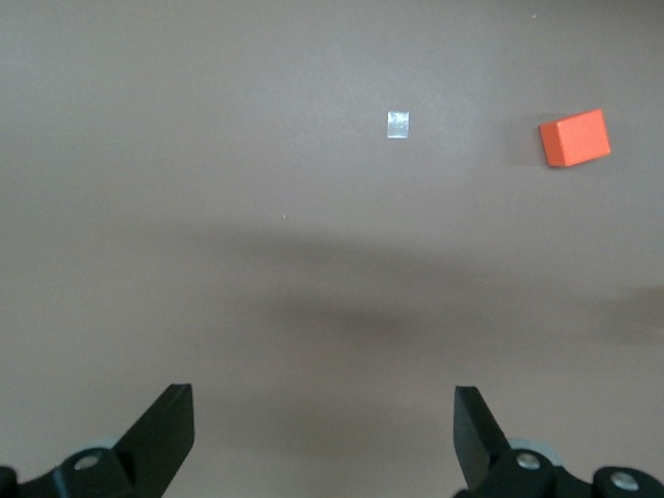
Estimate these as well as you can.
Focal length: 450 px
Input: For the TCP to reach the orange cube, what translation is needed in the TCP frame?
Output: right 24.5 centimeters, up 12.9 centimeters, forward 31.8 centimeters
